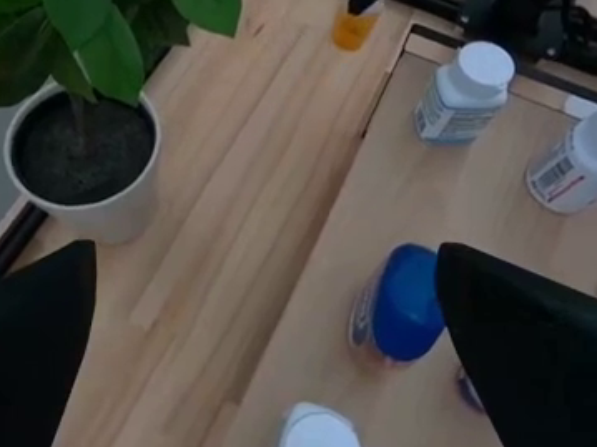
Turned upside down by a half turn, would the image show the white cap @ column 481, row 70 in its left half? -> yes
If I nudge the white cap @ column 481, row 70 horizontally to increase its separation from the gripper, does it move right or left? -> right
